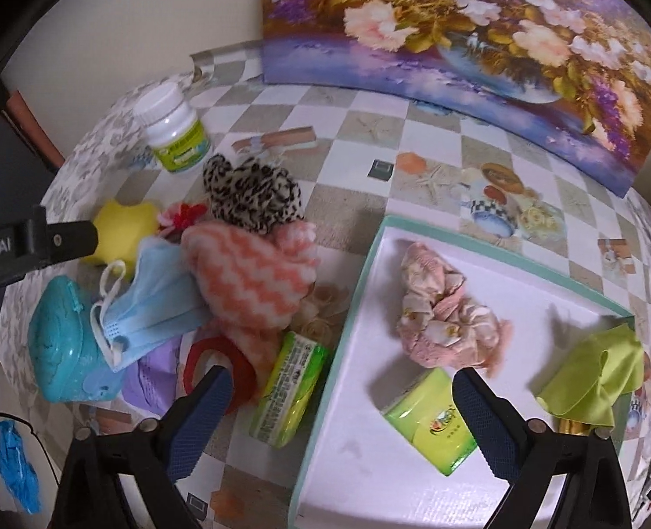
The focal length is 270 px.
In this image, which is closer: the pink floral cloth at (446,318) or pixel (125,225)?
the pink floral cloth at (446,318)
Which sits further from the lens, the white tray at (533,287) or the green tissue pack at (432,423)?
the white tray
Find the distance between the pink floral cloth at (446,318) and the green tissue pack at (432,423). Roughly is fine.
around 68 millimeters
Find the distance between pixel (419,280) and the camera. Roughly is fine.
around 169 millimeters
